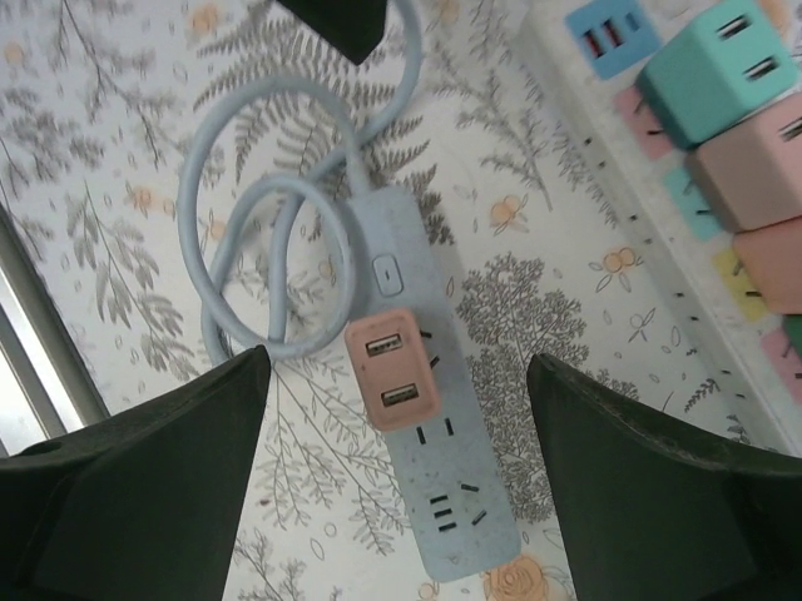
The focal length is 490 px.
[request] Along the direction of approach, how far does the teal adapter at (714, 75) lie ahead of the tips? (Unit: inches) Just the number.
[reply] 3.8
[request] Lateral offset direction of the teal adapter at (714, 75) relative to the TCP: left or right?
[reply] right
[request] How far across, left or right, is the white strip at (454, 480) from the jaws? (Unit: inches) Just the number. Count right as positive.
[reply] 0.9
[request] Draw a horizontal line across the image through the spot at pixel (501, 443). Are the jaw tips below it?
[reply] No.
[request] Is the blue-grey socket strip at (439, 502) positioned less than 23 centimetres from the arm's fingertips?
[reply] Yes.
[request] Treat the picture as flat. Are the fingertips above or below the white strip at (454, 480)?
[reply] Above.
